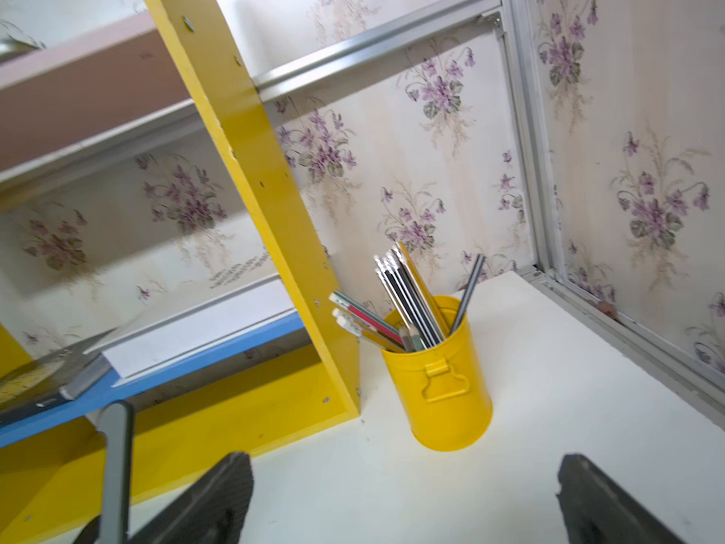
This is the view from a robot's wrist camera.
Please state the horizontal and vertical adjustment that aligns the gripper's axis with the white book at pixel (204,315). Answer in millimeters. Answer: Left 211 mm; down 93 mm
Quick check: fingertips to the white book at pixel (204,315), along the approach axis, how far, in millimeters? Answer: 233 mm
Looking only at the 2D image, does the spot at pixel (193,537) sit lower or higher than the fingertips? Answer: Lower
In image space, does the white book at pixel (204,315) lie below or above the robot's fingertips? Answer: Above
